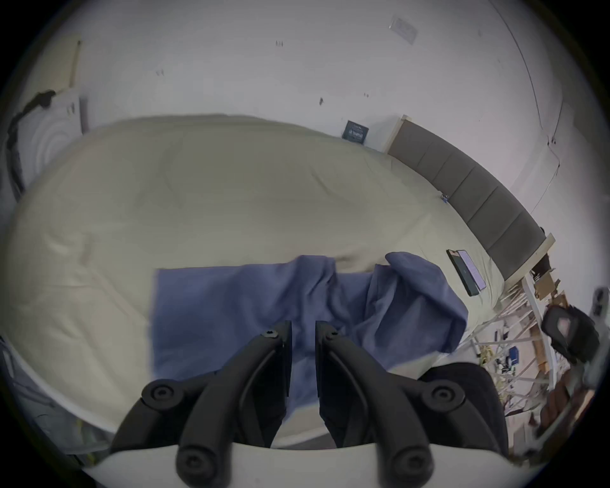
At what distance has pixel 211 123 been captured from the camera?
0.562 metres

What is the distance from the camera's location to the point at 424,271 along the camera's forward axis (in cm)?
20.9

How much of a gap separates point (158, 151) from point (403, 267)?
1.994ft

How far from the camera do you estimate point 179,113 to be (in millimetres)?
679

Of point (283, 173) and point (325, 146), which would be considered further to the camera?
point (325, 146)

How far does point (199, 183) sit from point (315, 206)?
0.234 m

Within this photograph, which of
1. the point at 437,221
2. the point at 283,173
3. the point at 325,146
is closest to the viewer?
the point at 283,173

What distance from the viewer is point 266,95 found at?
0.770 metres

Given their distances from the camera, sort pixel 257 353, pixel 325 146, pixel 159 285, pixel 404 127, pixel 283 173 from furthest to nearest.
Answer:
pixel 404 127 > pixel 325 146 > pixel 283 173 > pixel 159 285 > pixel 257 353

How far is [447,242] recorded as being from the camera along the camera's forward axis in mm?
480

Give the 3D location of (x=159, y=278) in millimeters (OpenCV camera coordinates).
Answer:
(-173, 41, 167)

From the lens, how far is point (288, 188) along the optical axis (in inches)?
14.45

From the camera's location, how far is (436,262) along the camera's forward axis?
381 millimetres

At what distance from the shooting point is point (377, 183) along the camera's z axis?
56.5cm

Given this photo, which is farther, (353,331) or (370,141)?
(370,141)

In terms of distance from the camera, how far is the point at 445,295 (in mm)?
184

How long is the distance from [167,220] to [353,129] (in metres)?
1.233

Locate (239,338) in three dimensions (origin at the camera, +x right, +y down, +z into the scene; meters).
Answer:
(-0.066, 0.094, 0.159)

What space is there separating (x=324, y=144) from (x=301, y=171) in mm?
371

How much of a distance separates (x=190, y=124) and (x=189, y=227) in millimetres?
618

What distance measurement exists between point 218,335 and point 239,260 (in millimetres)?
100

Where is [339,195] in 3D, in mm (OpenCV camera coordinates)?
(81, -118, 415)

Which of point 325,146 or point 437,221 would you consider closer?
point 437,221
